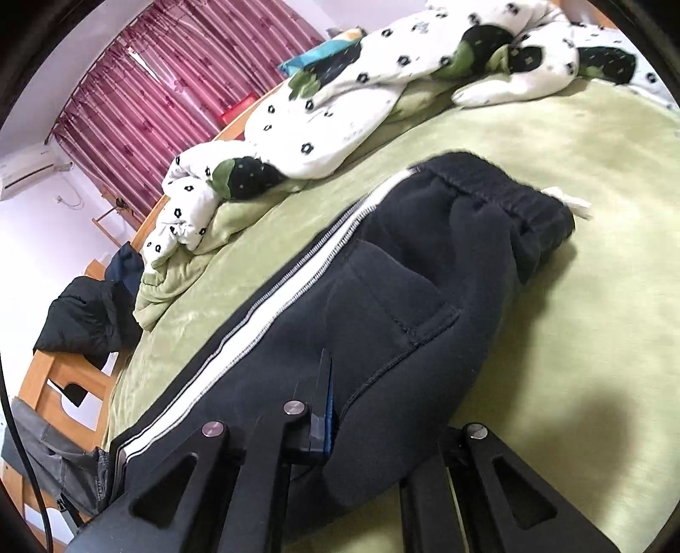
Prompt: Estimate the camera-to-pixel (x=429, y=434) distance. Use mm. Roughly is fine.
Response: Its depth is about 65 millimeters.

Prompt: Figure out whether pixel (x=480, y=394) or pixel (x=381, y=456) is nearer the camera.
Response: It looks like pixel (x=381, y=456) is nearer.

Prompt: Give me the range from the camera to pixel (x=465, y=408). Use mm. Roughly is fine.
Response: I'd estimate 125 millimeters.

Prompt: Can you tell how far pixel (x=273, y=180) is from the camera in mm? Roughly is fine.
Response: It's about 523 millimeters away.

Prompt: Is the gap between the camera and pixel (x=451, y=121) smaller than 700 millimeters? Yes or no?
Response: Yes.

